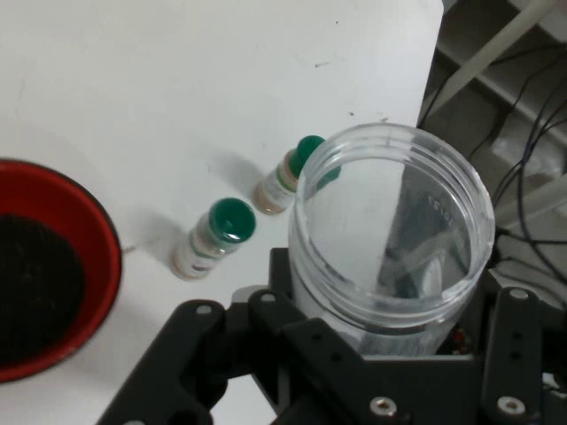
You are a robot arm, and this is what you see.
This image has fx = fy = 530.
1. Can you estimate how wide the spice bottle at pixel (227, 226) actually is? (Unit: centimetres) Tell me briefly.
Just about 3.3 cm.
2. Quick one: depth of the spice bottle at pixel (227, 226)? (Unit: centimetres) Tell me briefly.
About 38.9 cm from the camera.
